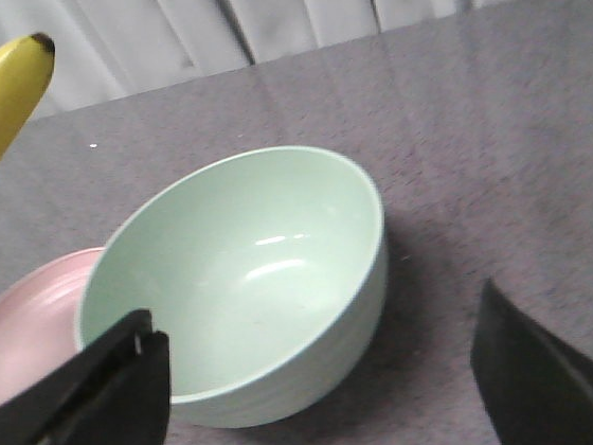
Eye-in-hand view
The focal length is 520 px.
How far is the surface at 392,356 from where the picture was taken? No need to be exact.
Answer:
Looks like 34 cm.
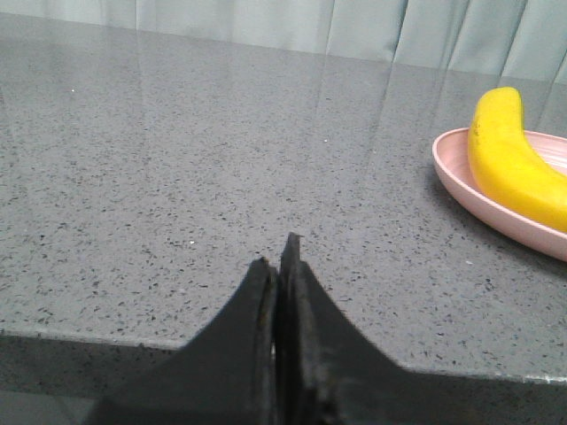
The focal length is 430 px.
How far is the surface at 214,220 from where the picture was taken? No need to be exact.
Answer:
Looks like 26 cm.
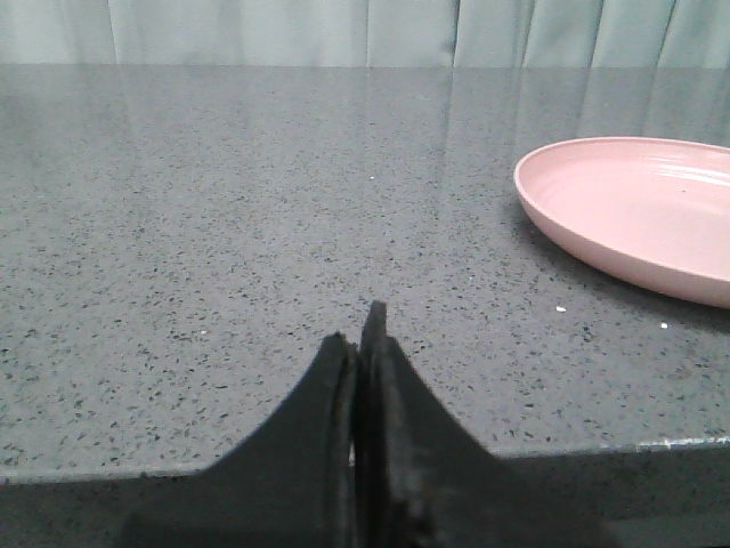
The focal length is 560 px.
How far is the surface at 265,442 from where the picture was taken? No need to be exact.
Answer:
Looks like 8 cm.
